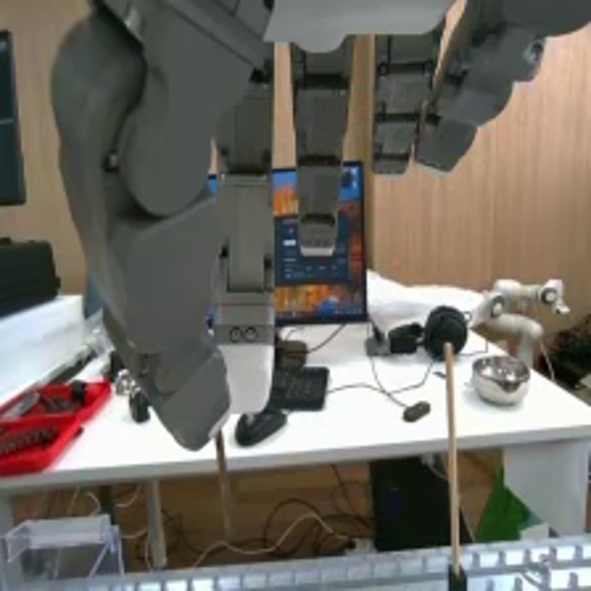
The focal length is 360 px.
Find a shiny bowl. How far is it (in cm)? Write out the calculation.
Position in the image: (502, 381)
Endpoints: (473, 381), (528, 381)
Size in pixels = 528 - 473 = 55 px
Physical size ≈ 10.5 cm
Distance = focal length · physical size / size in pixels = 360 · 10.5 / 55 = 68.7 cm
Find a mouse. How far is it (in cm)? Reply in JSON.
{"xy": [251, 428], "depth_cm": 65.7}
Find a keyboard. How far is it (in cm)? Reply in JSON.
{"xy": [304, 389], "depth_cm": 80.9}
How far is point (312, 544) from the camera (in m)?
1.455
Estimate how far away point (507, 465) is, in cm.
69.9
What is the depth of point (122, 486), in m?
1.840
